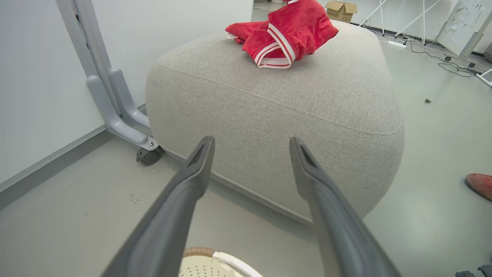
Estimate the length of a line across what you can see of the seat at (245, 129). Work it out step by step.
Real size ≈ 53.3 cm
Opposite edges: (156, 139), (400, 113)
Apparent size = √((400 − 156)² + (139 − 113)²) = 245 px
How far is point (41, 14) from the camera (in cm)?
37.8
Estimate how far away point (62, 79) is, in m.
0.458
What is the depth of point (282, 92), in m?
0.325
